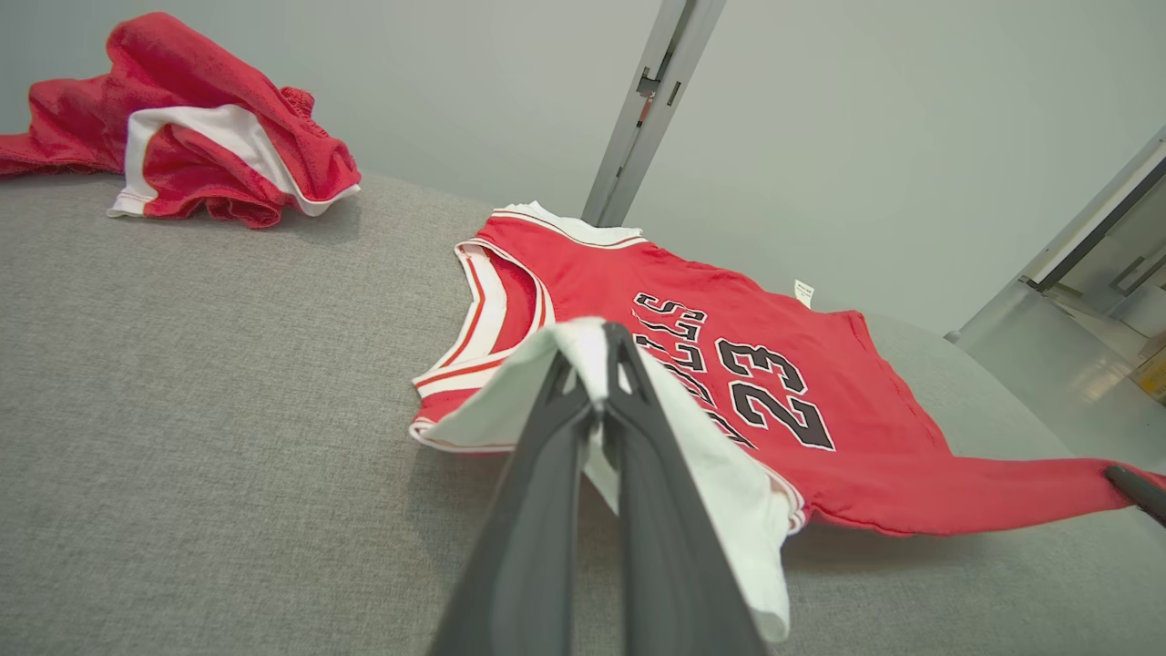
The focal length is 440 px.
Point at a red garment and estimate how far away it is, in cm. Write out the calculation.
Location: (179, 121)
Opposite edges: (160, 216), (221, 47)
Apparent size = sqrt((221 - 160)**2 + (216 - 47)**2) = 180 px
Actual size ~ 10.8 cm
Distance = focal length * actual size / apparent size = 440 * 10.8 / 180 = 26.4 cm
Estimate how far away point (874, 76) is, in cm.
67.9
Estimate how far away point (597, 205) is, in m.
0.758
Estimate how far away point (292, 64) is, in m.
0.566
